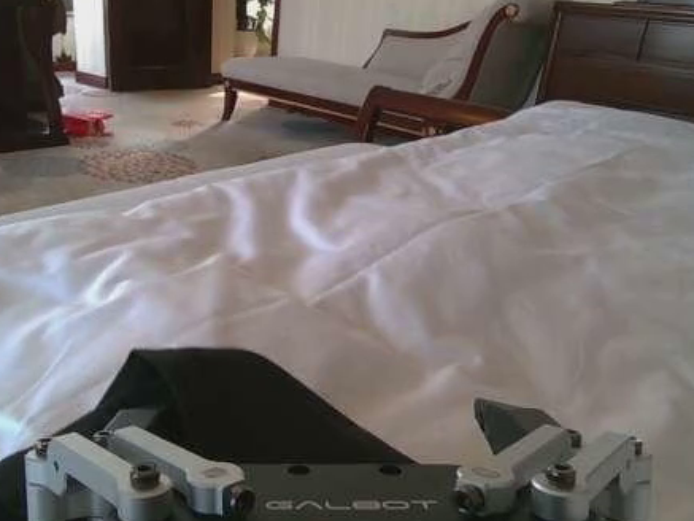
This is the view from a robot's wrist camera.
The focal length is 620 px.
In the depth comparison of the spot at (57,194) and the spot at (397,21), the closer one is the spot at (57,194).
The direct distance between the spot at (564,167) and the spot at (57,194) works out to 212 centimeters.
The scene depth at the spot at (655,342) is 46 centimeters.
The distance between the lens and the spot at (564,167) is 87 centimeters.
